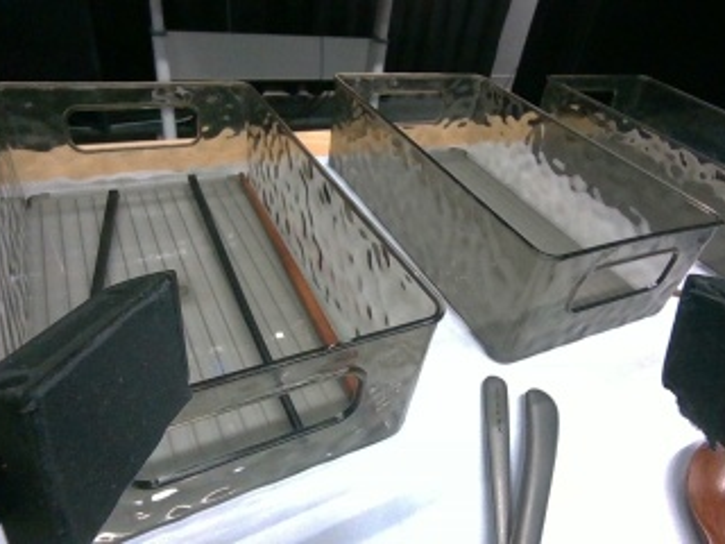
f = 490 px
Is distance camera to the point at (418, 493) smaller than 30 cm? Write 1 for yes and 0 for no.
1
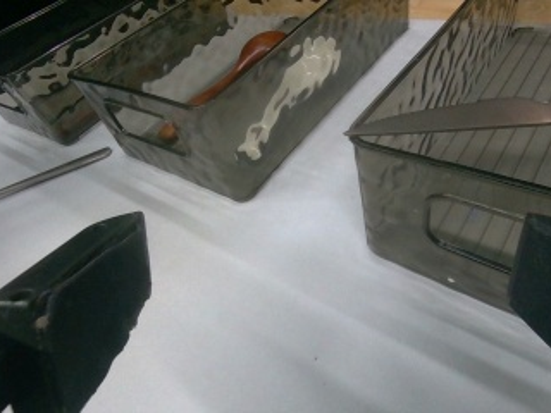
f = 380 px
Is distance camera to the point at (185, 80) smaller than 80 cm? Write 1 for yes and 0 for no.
1
